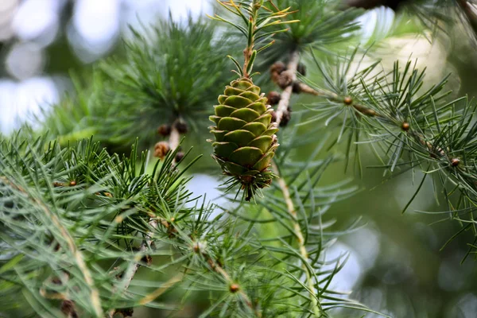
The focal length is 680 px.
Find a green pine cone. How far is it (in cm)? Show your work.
Position in the image: (244, 135)
Endpoints: (238, 79), (250, 197)
Apparent span = √((250 - 238)² + (197 - 79)²) = 119 px
Actual span ≈ 3.4 cm
Distance = focal length · actual span / apparent span = 680 · 3.4 / 119 = 19.4 cm
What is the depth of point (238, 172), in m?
0.195
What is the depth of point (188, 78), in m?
0.264
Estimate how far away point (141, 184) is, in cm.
19.3
